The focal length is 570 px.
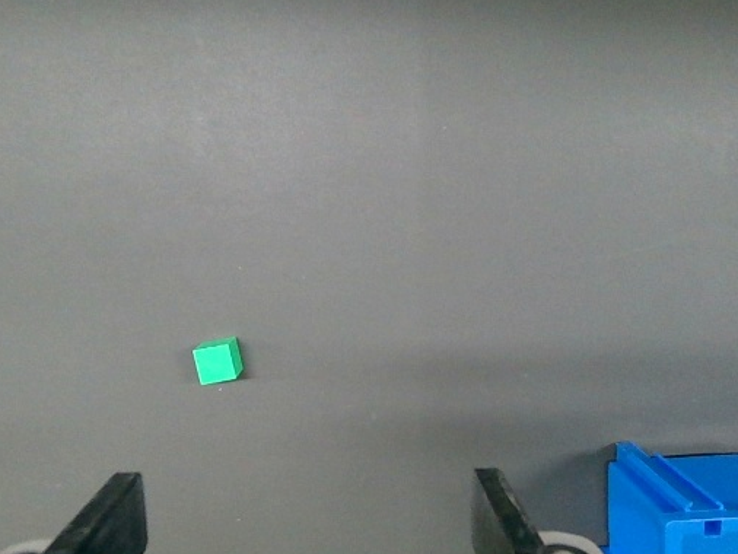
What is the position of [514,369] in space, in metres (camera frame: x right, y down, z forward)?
(0.145, 0.093, 0.571)

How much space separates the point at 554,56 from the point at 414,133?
149 millimetres

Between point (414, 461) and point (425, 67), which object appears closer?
point (425, 67)

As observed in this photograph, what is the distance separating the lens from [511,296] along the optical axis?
564mm

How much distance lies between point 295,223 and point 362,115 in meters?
0.121

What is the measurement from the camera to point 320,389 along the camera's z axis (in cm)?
56.9

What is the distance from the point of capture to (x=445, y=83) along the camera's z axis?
54.3 centimetres

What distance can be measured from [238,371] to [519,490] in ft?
1.032

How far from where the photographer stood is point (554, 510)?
58.7 cm

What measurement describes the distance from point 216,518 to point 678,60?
645mm

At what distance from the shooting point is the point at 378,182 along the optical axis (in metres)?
0.550

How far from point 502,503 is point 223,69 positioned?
50.7 cm

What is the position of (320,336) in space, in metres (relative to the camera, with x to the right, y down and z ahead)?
(-0.049, 0.059, 0.564)

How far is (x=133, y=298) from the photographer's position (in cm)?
55.5

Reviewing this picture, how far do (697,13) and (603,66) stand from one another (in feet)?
0.320

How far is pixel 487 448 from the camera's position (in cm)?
57.9

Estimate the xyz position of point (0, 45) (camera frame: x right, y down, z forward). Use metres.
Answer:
(-0.352, -0.221, 0.528)

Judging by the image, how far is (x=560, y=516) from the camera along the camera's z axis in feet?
1.929

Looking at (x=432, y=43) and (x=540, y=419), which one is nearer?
(x=432, y=43)

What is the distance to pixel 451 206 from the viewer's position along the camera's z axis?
1.818ft

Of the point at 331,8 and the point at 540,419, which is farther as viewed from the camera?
the point at 540,419
